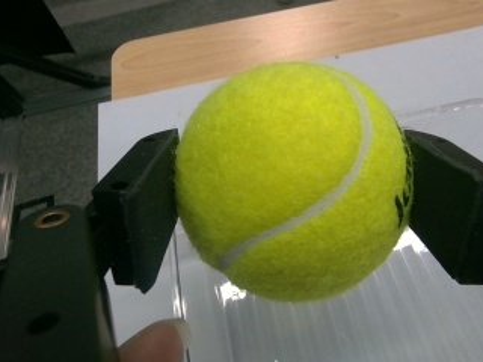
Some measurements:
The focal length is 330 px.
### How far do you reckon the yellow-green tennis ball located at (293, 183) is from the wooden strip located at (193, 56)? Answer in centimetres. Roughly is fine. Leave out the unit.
29

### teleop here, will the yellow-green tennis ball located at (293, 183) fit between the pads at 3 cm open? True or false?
False

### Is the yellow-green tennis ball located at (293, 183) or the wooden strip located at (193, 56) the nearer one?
yellow-green tennis ball

